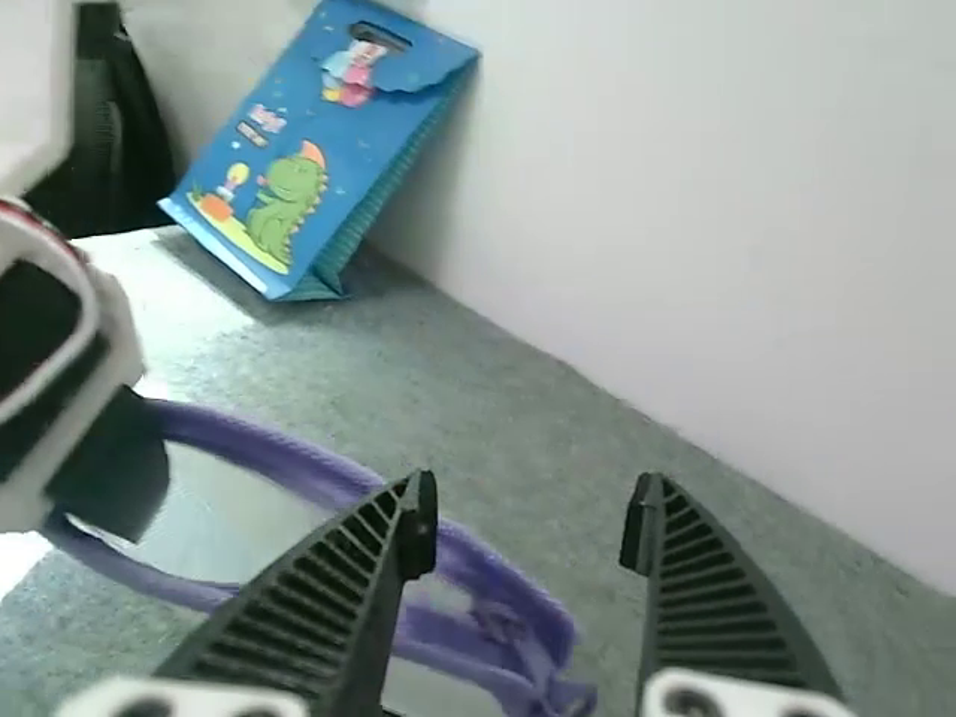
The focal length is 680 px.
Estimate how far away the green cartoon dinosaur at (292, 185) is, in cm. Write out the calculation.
Physical span ≈ 9.4 cm
Edges: (263, 249), (312, 144)
Span in the image = √((312 - 263)² + (249 - 144)²) = 116 px
Distance = focal length · physical span / span in the image = 680 · 9.4 / 116 = 55.1 cm
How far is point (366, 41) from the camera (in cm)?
52.8
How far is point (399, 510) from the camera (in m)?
0.116
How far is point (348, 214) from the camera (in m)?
0.526
